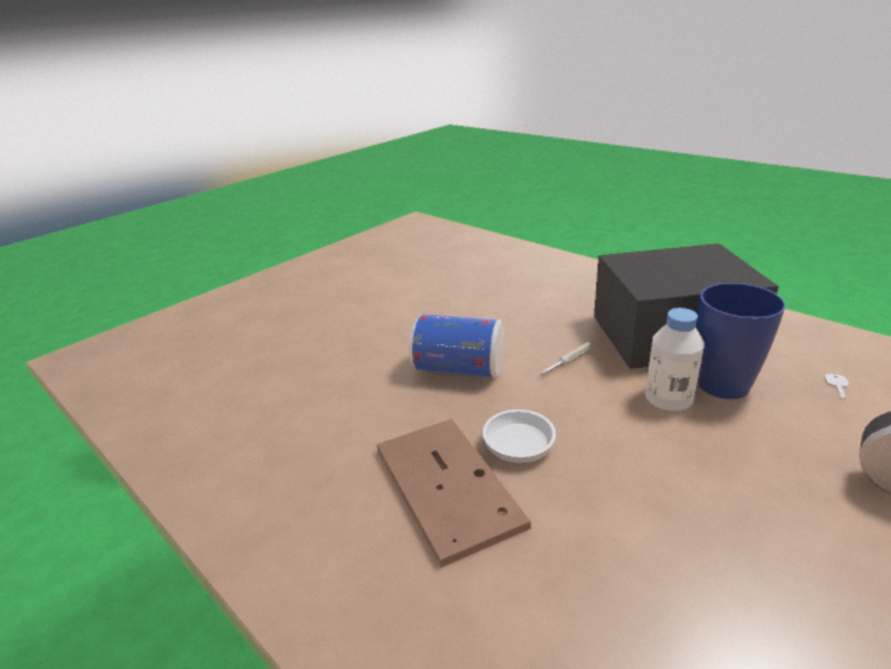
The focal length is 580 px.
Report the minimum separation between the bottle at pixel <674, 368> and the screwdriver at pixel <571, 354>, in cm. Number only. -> 9.9
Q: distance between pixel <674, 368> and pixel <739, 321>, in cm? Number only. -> 8.3
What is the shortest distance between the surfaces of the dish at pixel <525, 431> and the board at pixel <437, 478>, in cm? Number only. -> 1.2
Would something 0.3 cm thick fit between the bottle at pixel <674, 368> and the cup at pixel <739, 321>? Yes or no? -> yes
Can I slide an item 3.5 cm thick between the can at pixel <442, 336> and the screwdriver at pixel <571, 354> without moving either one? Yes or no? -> yes
